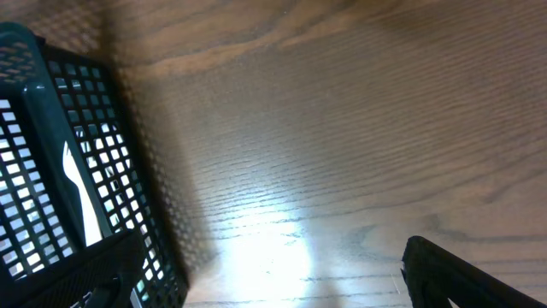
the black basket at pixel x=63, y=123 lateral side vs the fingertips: left
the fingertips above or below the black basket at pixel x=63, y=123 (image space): below
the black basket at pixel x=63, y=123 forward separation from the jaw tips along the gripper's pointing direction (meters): 0.11
